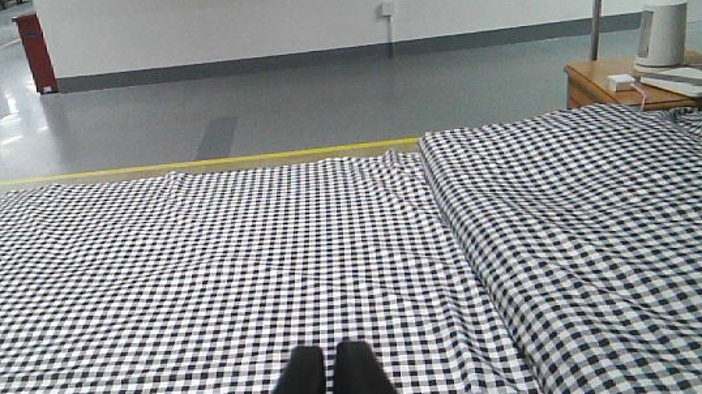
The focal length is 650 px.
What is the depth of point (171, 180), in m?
1.512
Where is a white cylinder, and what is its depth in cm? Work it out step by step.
Location: (662, 22)
Endpoints: (659, 67), (663, 2)
Apparent span = √((663 − 659)² + (67 − 2)²) = 65 px
Physical span ≈ 17.3 cm
Depth = focal length × physical span ÷ apparent span = 650 × 17.3 ÷ 65 = 173.0 cm
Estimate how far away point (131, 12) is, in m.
4.349
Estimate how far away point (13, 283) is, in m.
1.143
